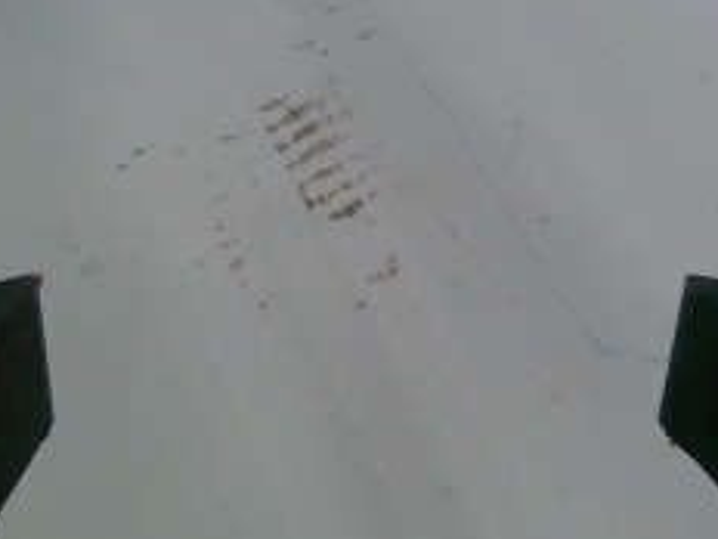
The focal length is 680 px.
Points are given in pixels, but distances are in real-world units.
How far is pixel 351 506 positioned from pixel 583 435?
0.09 meters

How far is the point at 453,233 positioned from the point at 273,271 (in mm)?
80

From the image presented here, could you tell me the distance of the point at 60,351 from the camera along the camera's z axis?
0.28m

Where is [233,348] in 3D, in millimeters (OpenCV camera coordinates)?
(-54, 33, 282)

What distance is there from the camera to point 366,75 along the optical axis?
0.33 m

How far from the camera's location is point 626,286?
29.1 centimetres

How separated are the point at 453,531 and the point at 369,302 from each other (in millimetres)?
95

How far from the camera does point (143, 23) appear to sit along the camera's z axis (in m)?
0.34

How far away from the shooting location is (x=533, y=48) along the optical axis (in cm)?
33.1

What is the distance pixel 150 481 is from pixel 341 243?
5.02 inches

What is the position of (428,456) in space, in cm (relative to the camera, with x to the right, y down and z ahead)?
(2.6, 7.3, 26.8)

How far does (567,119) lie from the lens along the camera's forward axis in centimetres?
31.8

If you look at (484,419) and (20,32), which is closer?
(484,419)

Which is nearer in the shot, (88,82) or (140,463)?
(140,463)

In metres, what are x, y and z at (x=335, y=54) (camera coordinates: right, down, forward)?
(-0.012, -0.106, 0.331)

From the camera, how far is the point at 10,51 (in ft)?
1.09

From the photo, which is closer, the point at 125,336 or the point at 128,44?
the point at 125,336

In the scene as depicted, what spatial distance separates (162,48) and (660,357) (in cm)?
27.0

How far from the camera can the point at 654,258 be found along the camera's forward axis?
0.29m

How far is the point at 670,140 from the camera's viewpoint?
31.4 centimetres

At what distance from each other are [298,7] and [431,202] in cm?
12.7
